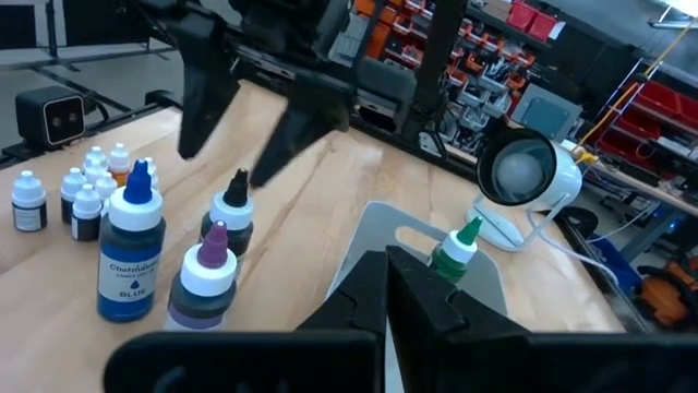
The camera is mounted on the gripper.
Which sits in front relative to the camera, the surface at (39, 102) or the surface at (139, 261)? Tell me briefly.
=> Closer: the surface at (139, 261)
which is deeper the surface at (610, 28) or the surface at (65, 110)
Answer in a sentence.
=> The surface at (610, 28) is the more distant one.
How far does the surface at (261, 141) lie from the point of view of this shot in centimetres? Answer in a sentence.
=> I'd say 53.0 cm.
